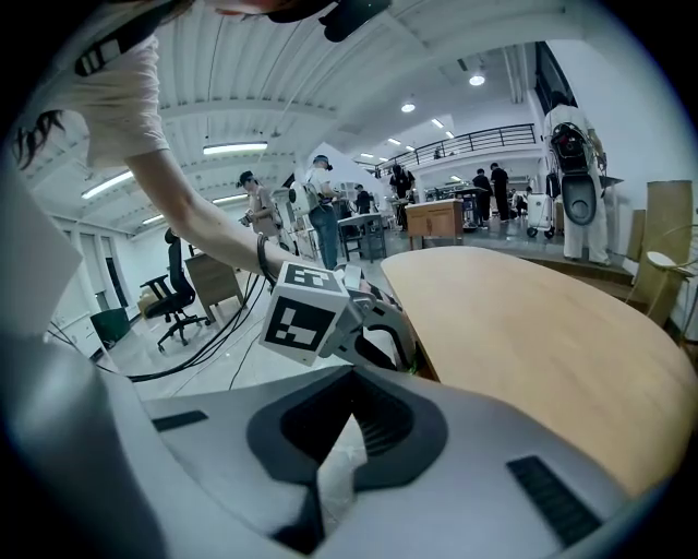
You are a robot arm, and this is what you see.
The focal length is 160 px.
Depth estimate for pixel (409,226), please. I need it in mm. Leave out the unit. 1902
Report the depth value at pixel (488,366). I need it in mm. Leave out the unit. 163
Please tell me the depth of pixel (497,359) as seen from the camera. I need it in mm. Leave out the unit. 165
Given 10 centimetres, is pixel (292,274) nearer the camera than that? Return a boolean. False
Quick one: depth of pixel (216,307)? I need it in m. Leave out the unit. 2.047
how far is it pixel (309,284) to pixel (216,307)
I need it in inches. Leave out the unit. 109.7
